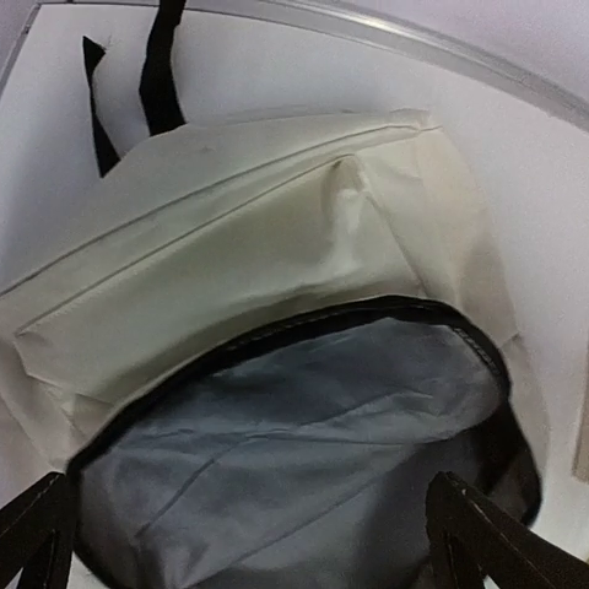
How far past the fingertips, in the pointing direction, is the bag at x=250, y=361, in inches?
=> 4.2 inches
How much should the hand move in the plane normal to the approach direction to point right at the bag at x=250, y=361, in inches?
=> left: 0.1 inches and down: 1.4 inches
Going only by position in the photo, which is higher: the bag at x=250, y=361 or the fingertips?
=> the bag at x=250, y=361
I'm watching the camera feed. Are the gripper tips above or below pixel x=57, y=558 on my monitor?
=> above
